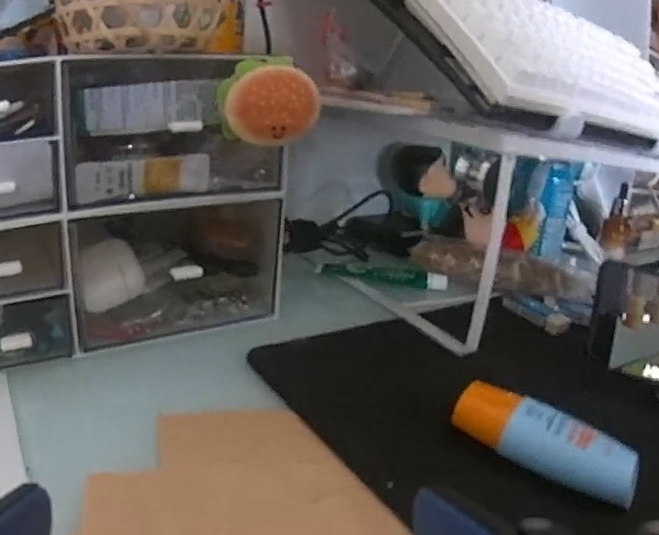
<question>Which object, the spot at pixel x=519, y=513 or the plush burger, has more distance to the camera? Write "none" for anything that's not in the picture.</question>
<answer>The plush burger</answer>
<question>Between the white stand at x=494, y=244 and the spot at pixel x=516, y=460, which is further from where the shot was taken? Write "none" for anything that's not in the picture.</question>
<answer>The white stand at x=494, y=244</answer>
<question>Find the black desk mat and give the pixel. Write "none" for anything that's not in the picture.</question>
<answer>x=387, y=396</answer>
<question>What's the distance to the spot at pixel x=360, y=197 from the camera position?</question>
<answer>Approximately 629 millimetres</answer>
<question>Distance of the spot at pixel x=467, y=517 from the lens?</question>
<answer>Approximately 102 millimetres</answer>
